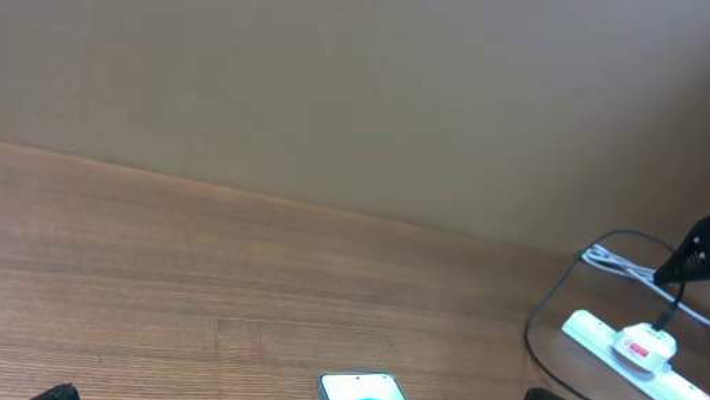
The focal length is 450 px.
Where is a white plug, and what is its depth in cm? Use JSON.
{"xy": [644, 345], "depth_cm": 49.3}
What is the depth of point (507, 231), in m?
0.790
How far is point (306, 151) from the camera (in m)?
0.629
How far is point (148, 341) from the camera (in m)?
0.340
